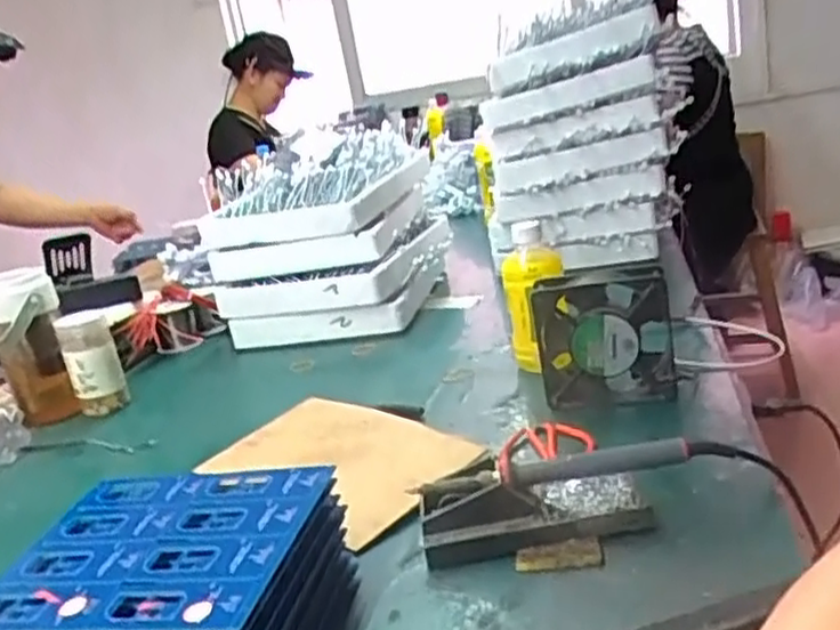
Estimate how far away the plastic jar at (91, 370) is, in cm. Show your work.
Endpoints: (76, 313), (108, 414)
Real size ≈ 13.3 cm
Size in the image = sqrt((108 - 76)^2 + (414 - 313)^2) = 106 px
Focal length ≈ 810 px
Depth = focal length * real size / size in the image = 810 * 13.3 / 106 = 101.6 cm
